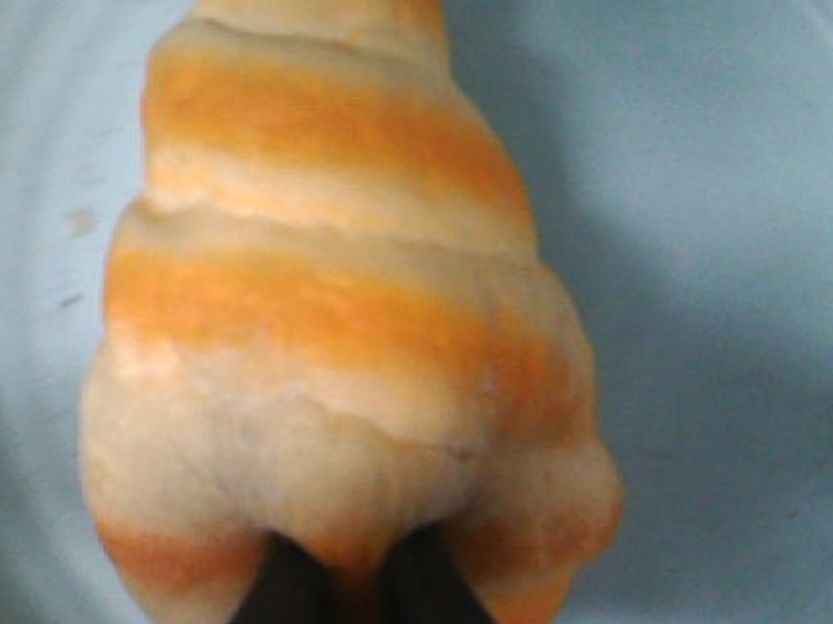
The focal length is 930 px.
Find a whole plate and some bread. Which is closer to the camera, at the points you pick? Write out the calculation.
Whole plate: at (722, 85), depth ~ 17.3 cm
Bread: at (343, 362), depth ~ 10.6 cm
Depths: 10.6 < 17.3
Answer: bread
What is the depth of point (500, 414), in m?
0.12
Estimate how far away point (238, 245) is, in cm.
11.0
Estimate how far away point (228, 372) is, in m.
0.11
